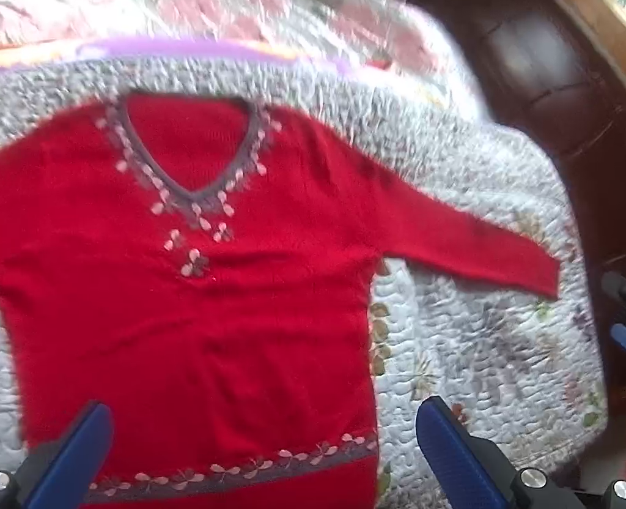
> Depth estimate for the red sweater at <192, 317>, please. In mm, please. Roughly is fine.
368 mm
> Which one is less deep in the scene, the quilt at <478, 317> or pixel <169, 361>?
pixel <169, 361>
> Tell me how far into the scene pixel <537, 457> sits, measured from the camera. In mm, please. Roughly is fine.
498 mm
> quick check: pixel <290, 402> or pixel <514, 256> closer to cam?
pixel <290, 402>
> What's the depth of pixel <3, 186> in this frame in mm? Roughly is fine.
314 mm
